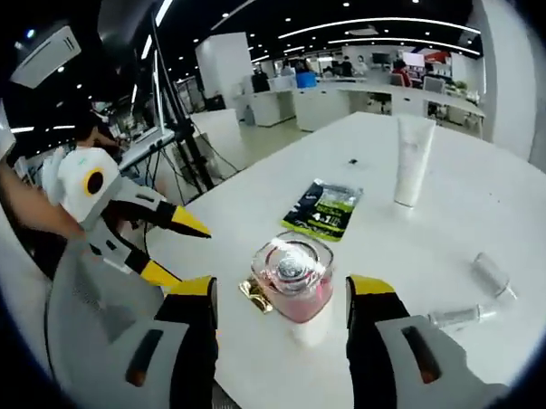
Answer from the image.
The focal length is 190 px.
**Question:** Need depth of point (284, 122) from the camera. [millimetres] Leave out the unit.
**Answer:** 3610

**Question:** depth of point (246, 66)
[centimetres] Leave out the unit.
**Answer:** 375.2

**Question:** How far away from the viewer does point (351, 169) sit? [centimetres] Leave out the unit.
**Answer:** 45.5

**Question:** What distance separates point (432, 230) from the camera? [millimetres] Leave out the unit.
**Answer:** 248

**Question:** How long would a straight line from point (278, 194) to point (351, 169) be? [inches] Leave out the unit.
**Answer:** 7.9

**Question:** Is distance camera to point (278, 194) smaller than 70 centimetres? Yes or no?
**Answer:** Yes

